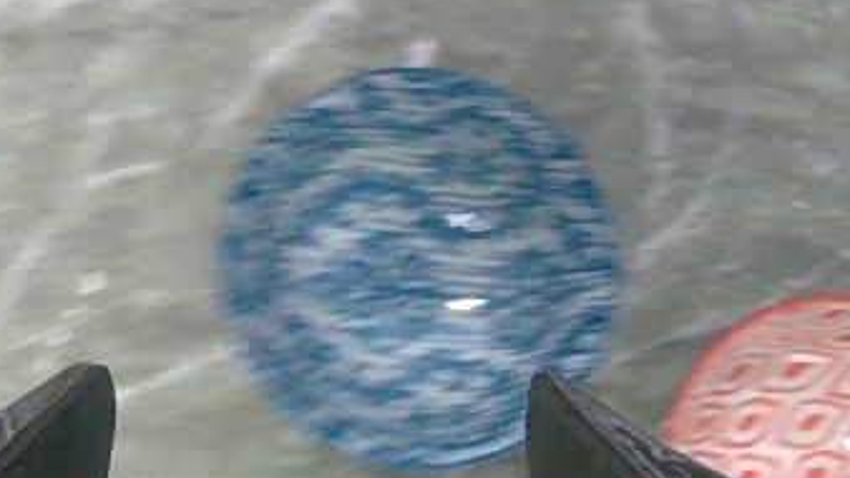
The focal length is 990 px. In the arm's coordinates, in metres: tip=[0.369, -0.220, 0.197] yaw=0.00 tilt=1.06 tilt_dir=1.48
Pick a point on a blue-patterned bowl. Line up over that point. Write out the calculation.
Blue-patterned bowl: pixel (421, 245)
Where the gripper would land: (252, 431)
Offset right in the picture ≈ 0.055 m
Offset up in the picture ≈ 0.062 m
Picture right, in the arm's axes = (cos(yaw), sin(yaw)) = (cos(0.00), sin(0.00)) = (1.000, 0.000)
Picture up, in the arm's axes = (-sin(yaw), cos(yaw)) = (0.000, 1.000)
Move = offset right · picture right + offset up · picture up = 0.055 · (1.000, 0.000) + 0.062 · (0.000, 1.000) = (0.055, 0.062) m
New position = tip + move = (0.369, -0.220) + (0.055, 0.062) = (0.424, -0.158) m
Length of the move = √(0.055² + 0.062²) = 0.083 m
Lined up already (within 0.02 m)? 0.083 ≥ 0.02, so no
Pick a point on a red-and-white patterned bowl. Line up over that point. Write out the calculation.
Red-and-white patterned bowl: pixel (836, 401)
Where the gripper would land: (252, 431)
Offset right in the picture ≈ 0.198 m
Offset up in the picture ≈ 0.011 m
Picture right, in the arm's axes = (cos(yaw), sin(yaw)) = (cos(0.00), sin(0.00)) = (1.000, 0.000)
Picture up, in the arm's axes = (-sin(yaw), cos(yaw)) = (0.000, 1.000)
Move = offset right · picture right + offset up · picture up = 0.198 · (1.000, 0.000) + 0.011 · (0.000, 1.000) = (0.198, 0.011) m
New position = tip + move = (0.369, -0.220) + (0.198, 0.011) = (0.567, -0.209) m
Length of the move = √(0.198² + 0.011²) = 0.198 m
Lined up already (within 0.02 m)? 0.198 ≥ 0.02, so no
